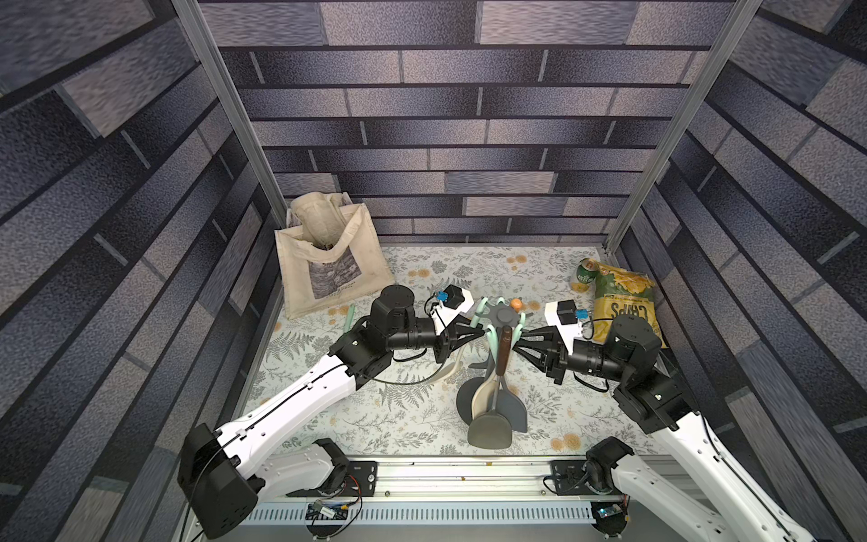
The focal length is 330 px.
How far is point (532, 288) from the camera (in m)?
1.111
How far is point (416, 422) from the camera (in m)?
0.837
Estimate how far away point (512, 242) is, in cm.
127.5
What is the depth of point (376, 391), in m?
0.890
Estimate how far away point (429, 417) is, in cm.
84.7
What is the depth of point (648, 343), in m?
0.484
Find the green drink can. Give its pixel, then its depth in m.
(588, 268), 1.022 m
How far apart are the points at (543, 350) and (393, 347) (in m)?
0.263
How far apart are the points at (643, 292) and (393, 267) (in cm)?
80.1
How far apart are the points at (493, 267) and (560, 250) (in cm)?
27.2
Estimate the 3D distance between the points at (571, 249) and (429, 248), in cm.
53.2
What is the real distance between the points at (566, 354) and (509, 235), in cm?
75.8
